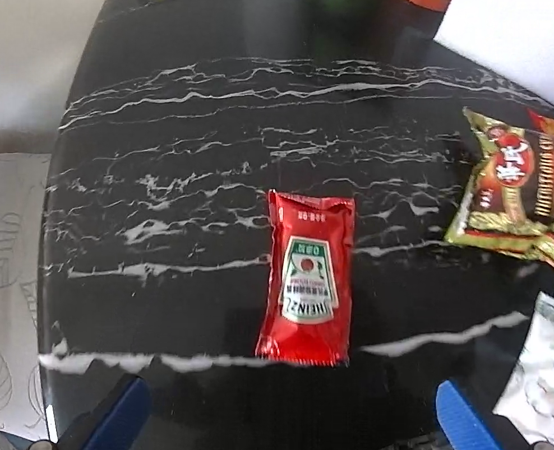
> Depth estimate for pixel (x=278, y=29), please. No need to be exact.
189 mm
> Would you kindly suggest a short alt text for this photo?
Packets on a dark, white-veined surface
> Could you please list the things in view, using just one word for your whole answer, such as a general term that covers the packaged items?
Packets
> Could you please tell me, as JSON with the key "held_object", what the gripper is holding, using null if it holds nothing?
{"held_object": null}
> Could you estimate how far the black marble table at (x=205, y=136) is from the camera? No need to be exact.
159 mm
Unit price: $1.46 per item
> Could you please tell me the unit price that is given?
The unit price is $1.46 per item.
